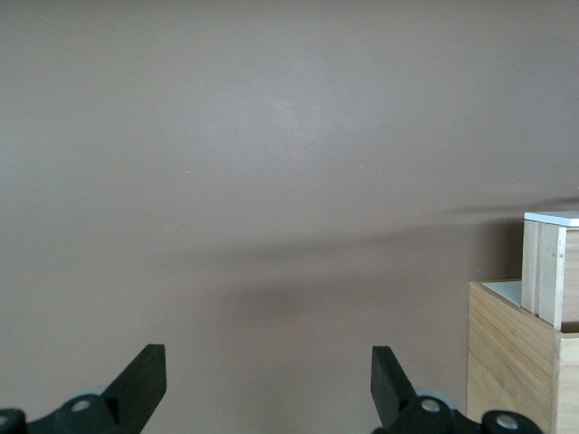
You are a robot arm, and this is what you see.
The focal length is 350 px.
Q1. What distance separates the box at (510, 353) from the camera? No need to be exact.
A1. 51 centimeters

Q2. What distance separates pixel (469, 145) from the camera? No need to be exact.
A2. 57 centimeters

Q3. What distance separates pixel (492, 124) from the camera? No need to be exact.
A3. 56 centimeters

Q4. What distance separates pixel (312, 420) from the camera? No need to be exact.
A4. 63 centimeters

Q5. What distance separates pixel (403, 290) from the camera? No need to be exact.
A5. 60 centimeters

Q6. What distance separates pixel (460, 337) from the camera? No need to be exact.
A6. 62 centimeters

